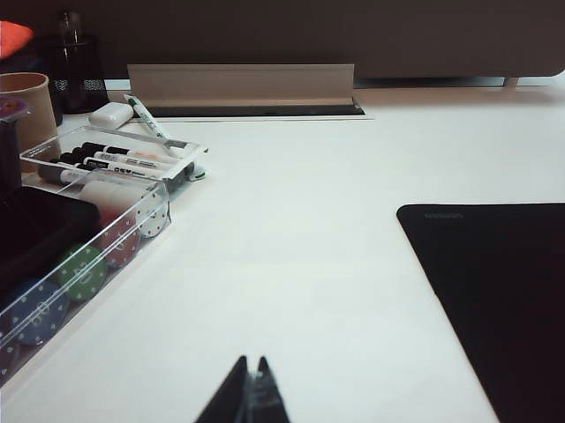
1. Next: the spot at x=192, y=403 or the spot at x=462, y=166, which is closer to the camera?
The spot at x=192, y=403.
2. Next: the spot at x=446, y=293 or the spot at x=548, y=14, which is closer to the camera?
The spot at x=446, y=293.
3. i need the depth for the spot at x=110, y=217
About 13.2in.
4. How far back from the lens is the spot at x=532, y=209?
About 15.7in.
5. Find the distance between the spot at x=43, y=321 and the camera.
About 10.1in.
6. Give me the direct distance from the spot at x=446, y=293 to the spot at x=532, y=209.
About 6.6in.
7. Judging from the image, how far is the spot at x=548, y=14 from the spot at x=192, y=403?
About 31.7in.
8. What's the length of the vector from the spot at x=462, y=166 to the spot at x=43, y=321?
About 17.5in.
